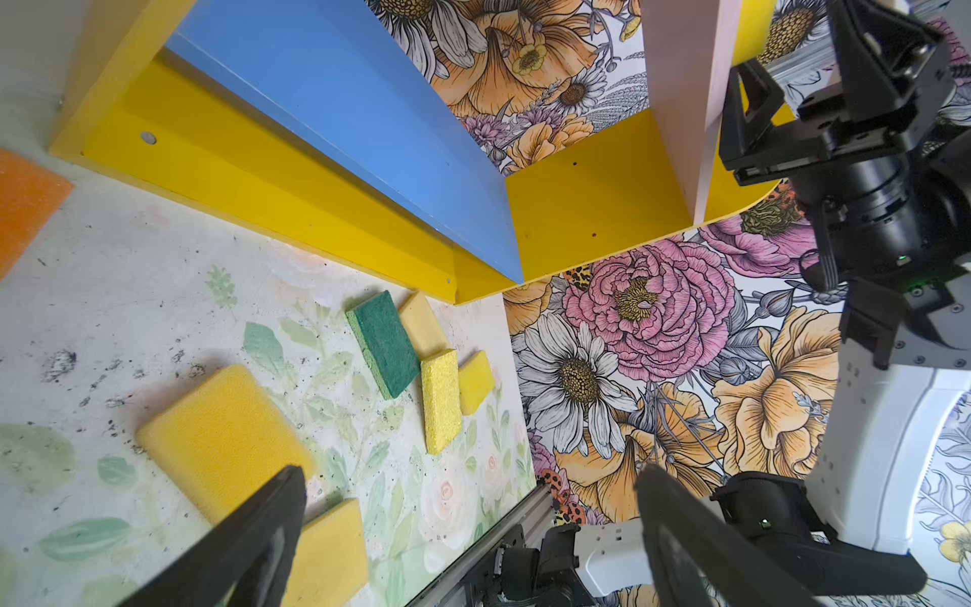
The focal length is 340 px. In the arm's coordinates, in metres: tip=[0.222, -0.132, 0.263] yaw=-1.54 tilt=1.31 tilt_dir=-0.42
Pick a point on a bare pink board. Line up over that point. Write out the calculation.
Bare pink board: at (706, 41)
Where the gripper would land: (100, 519)
Gap right in the image ≈ 0.082 m
Gap up in the image ≈ 0.251 m
Image right, in the arm's axes = (cos(yaw), sin(yaw)) = (cos(-1.54), sin(-1.54)) = (0.031, -1.000)
Image up, in the arm's axes = (-sin(yaw), cos(yaw)) = (1.000, 0.031)
Move = gap right · image right + gap up · image up = 0.082 · (0.031, -1.000) + 0.251 · (1.000, 0.031) = (0.254, -0.074) m
Target = tip + move = (0.222, -0.132) + (0.254, -0.074) = (0.476, -0.206) m
Distance to move = √(0.254² + (-0.074)²) = 0.265 m
Lined up already (within 0.02 m)? 0.265 ≥ 0.02, so no
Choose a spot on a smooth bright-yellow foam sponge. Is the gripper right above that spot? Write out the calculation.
Smooth bright-yellow foam sponge: at (220, 441)
Where the gripper would land: (100, 519)
Gap right in the image ≈ 0.038 m
Gap up in the image ≈ 0.046 m
Image right, in the arm's axes = (cos(yaw), sin(yaw)) = (cos(-1.54), sin(-1.54)) = (0.031, -1.000)
Image up, in the arm's axes = (-sin(yaw), cos(yaw)) = (1.000, 0.031)
Move = gap right · image right + gap up · image up = 0.038 · (0.031, -1.000) + 0.046 · (1.000, 0.031) = (0.047, -0.037) m
Target = tip + move = (0.222, -0.132) + (0.047, -0.037) = (0.269, -0.169) m
Distance to move = √(0.047² + (-0.037)²) = 0.060 m
Lined up (within 0.02 m)? 0.060 ≥ 0.02, so no
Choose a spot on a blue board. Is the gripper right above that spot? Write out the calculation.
Blue board: at (311, 61)
Where the gripper would land: (100, 519)
Gap right in the image ≈ -0.047 m (measured parallel to the ground, though from here the point appears right of the landing spot)
Gap up in the image ≈ 0.267 m
Image right, in the arm's axes = (cos(yaw), sin(yaw)) = (cos(-1.54), sin(-1.54)) = (0.031, -1.000)
Image up, in the arm's axes = (-sin(yaw), cos(yaw)) = (1.000, 0.031)
Move = gap right · image right + gap up · image up = -0.047 · (0.031, -1.000) + 0.267 · (1.000, 0.031) = (0.266, 0.055) m
Target = tip + move = (0.222, -0.132) + (0.266, 0.055) = (0.488, -0.077) m
Distance to move = √(0.266² + 0.055²) = 0.272 m
Lined up (within 0.02 m)? 0.272 ≥ 0.02, so no
